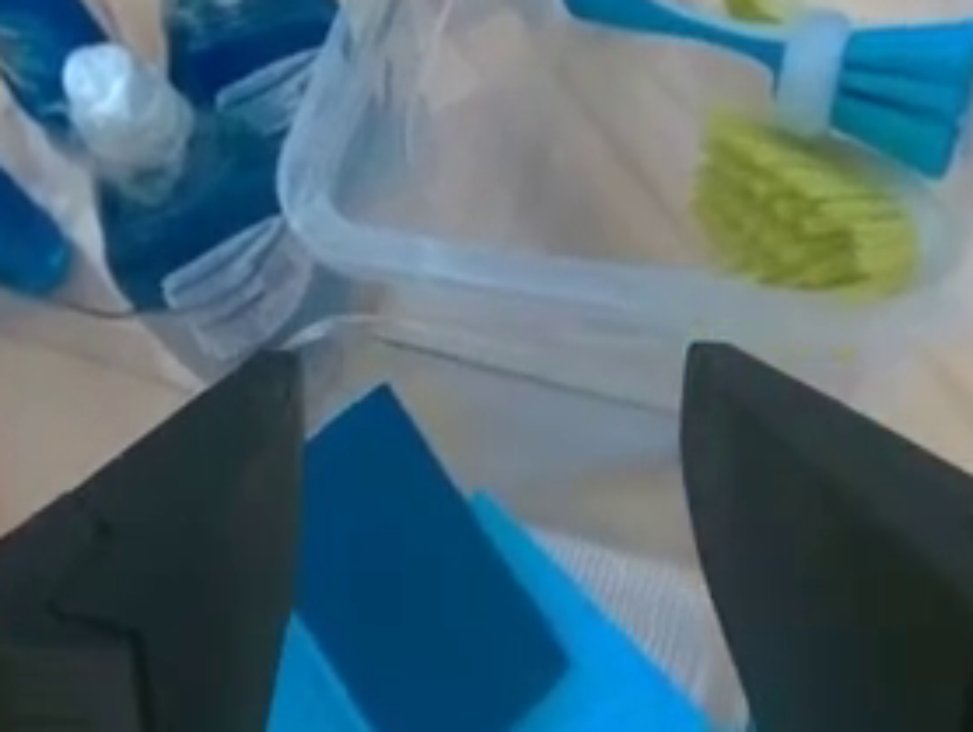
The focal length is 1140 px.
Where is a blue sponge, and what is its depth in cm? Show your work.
Location: (414, 607)
Endpoints: (323, 646), (496, 546)
Apparent span = sqrt((496 - 323)**2 + (646 - 546)**2) = 200 px
Physical span ~ 5.9 cm
Distance from the camera = focal length * physical span / apparent span = 1140 * 5.9 / 200 = 33.6 cm
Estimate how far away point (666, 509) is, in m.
0.39
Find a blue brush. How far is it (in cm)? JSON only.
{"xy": [897, 103], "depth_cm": 27.1}
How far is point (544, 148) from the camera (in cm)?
48.6
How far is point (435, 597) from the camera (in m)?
0.33
